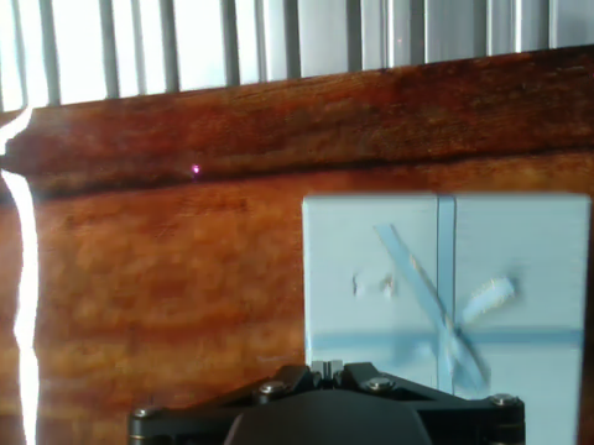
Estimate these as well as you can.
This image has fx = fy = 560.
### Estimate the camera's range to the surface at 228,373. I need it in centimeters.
39.5 cm

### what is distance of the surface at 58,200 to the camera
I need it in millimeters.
392 mm

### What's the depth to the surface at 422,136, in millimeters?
359 mm

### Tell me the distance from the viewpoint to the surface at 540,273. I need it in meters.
0.280 m

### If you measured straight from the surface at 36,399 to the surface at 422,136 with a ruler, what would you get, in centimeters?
32.7 cm

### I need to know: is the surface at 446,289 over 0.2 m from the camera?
Yes

